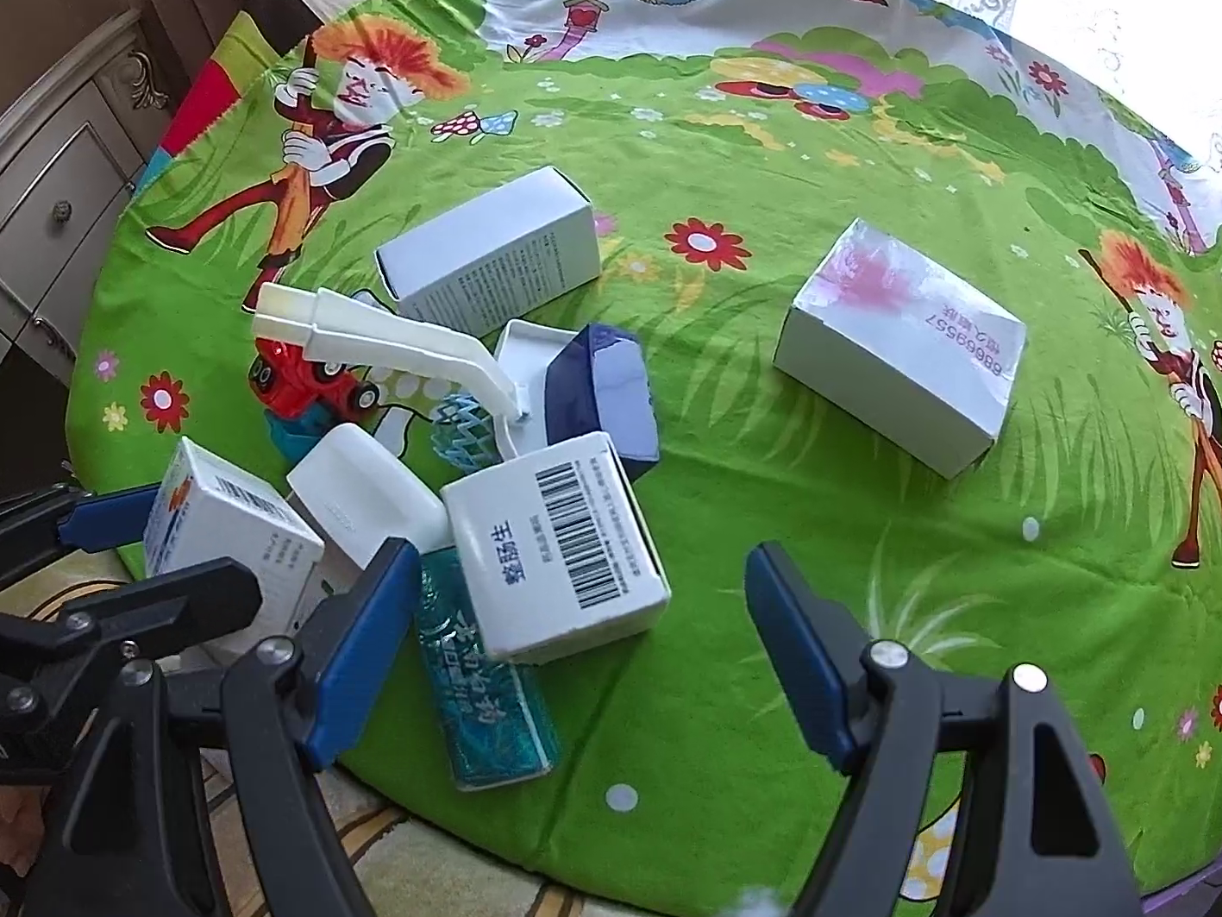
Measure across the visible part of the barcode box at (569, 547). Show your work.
True size ≈ 3.8 cm
Edges: (466, 583), (644, 522)
Size in the image = √((644 − 466)² + (583 − 522)²) = 188 px
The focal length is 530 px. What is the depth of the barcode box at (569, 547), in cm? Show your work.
Distance = focal length × true size ÷ size in the image = 530 × 3.8 ÷ 188 = 10.7 cm
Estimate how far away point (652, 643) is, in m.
0.154
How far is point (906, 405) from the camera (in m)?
0.159
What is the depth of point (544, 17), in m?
0.383
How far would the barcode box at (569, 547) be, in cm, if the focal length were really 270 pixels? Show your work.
Distance = focal length × true size ÷ size in the image = 270 × 3.8 ÷ 188 = 5.5 cm
